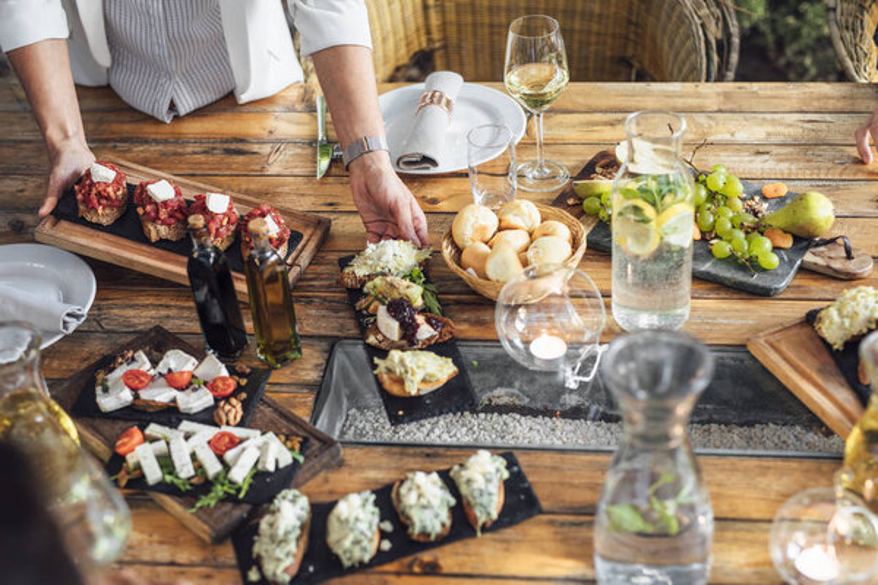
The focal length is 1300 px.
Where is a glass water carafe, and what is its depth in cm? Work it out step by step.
Location: (653, 225)
Edge pixels: (650, 328), (653, 111)
Apparent size = √((653 - 650)² + (328 - 111)²) = 217 px
Physical size ≈ 25.0 cm
Depth = focal length · physical size / apparent size = 1300 · 25.0 / 217 = 149.8 cm
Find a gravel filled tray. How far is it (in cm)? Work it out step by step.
Location: (571, 414)
Edge pixels: (316, 401), (843, 445)
Apparent size = √((843 - 316)² + (445 - 401)²) = 529 px
Physical size ≈ 61.4 cm
Depth = focal length · physical size / apparent size = 1300 · 61.4 / 529 = 150.9 cm
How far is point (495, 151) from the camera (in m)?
1.717
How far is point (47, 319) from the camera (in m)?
1.602
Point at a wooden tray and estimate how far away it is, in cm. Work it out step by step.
Location: (170, 259)
Edge pixels: (35, 233), (325, 236)
Apparent size = √((325 - 35)² + (236 - 233)²) = 290 px
Physical size ≈ 38.7 cm
Depth = focal length · physical size / apparent size = 1300 · 38.7 / 290 = 173.5 cm
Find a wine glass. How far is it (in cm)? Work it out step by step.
Location: (537, 88)
Edge pixels: (533, 15), (543, 190)
Apparent size = √((543 - 533)² + (190 - 15)²) = 175 px
Physical size ≈ 23.9 cm
Depth = focal length · physical size / apparent size = 1300 · 23.9 / 175 = 177.5 cm
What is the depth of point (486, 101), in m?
2.016
